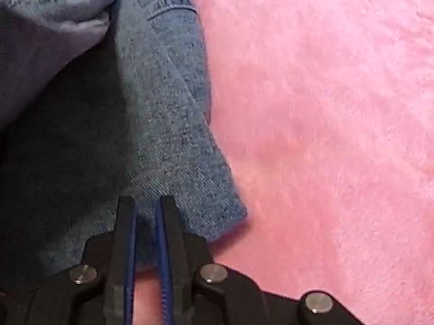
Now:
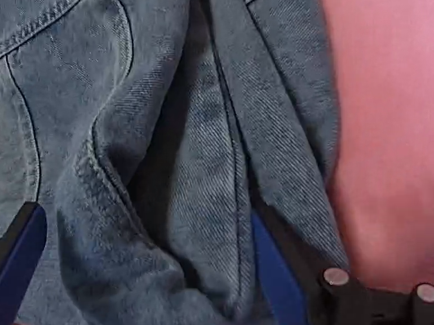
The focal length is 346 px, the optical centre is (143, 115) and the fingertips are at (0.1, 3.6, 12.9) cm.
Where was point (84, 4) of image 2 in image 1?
[27, 2]
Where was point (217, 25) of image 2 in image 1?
[125, 28]
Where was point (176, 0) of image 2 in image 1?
[99, 4]
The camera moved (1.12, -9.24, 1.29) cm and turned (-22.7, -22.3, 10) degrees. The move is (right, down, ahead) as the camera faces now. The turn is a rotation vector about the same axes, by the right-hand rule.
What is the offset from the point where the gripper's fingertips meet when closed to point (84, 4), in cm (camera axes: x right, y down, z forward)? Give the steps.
Same point in image 1: (27, 2)
Lens distortion: large, but it has little effect on this depth
Without the rotation = (27, 2) rotated by (22.7, 22.3, -10) degrees = (123, -152)
Shift in y = -152 - 4 = -156 px
Pixels from centre = -152 - 115 = -267 px
Depth = (focal length * move down - pixels from centre * move ahead) / shift = (346 * (-9.24) - (-267) * 1.29) / (-156) = (-3197.04 - (-344.43)) / (-156) = -2852.61 / (-156) = 18.3 cm
Right of the camera: about -3.3 cm
Down from the camera: about -6.1 cm
Offset = (right, down, depth) - fingertips = (-3.3, -6.1, 18.3) - (0.1, 3.6, 12.9) = (-3.4, -9.7, 5.4) cm
Between the fingers? no
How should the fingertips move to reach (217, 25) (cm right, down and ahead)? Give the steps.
Same point in image 1: (125, 28)
Lens distortion: small
Without the rotation = (125, 28) rotated by (22.7, 22.3, -10) degrees = (243, -163)
Shift in y = -163 - 25 = -188 px
Pixels from centre = -163 - 115 = -278 px
Depth = (focal length * move down - pixels from centre * move ahead) / shift = (346 * (-9.24) - (-278) * 1.29) / (-188) = (-3197.04 - (-358.62)) / (-188) = -2838.42 / (-188) = 15.1 cm
Right of the camera: about 3.3 cm
Down from the camera: about -4.1 cm
Offset = (right, down, depth) - fingertips = (3.3, -4.1, 15.1) - (0.1, 3.6, 12.9) = (3.2, -7.7, 2.2) cm
Between the fingers? no
